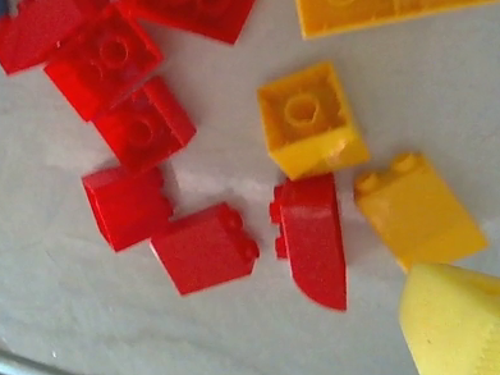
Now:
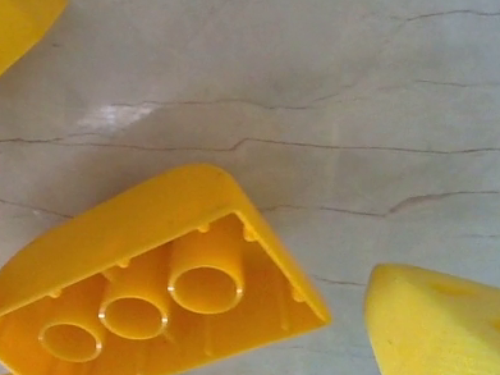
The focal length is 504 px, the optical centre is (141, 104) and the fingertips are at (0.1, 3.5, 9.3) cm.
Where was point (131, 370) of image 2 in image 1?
[367, 15]
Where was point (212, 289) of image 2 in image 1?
out of view
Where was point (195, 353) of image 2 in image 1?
[410, 11]
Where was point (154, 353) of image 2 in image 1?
[386, 7]
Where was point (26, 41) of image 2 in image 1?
out of view
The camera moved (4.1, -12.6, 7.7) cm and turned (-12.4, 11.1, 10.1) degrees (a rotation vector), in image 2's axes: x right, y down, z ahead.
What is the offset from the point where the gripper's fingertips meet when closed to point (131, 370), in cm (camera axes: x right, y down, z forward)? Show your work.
In image 1: (367, 15)
Lens distortion: small
With the camera's turn undone = (367, 15) rotated by (12.4, -11.1, -10.1) degrees = (241, -125)
Parallax in y = -125 - 370 = -495 px
Pixels from centre = -125 - 104 = -229 px
Depth = (focal length * move down - pixels from centre * move ahead) / parallax = (504 * (-12.6) - (-229) * 7.7) / (-495) = (-6350.4 - (-1763.3)) / (-495) = -4587.1 / (-495) = 9.3 cm
Right of the camera = (x - centre x) * depth / focal length = (131 - 141) * 9.3 / 504 = -0.2 cm
Down from the camera = (y - centre y) * depth / focal length = (370 - 104) * 9.3 / 504 = 4.9 cm
From the fingertips = (right, down, depth) - fingertips = (-0.2, 4.9, 9.3) - (0.1, 3.5, 9.3) = (-0.3, 1.4, 0.0) cm
Between the fingers? maybe
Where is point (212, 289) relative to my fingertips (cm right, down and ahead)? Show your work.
In image 1: out of view, so can't triangulate
Estimated depth ≈ 8.7 cm
Right of the camera = (x - centre x) * depth / focal length = (212 - 141) * 8.7 / 504 = 1.2 cm
Down from the camera = (y - centre y) * depth / focal length = (289 - 104) * 8.7 / 504 = 3.2 cm
From the fingertips = (right, down, depth) - fingertips = (1.2, 3.2, 8.7) - (0.1, 3.5, 9.3) = (1.1, -0.3, -0.6) cm
Between the fingers? yes
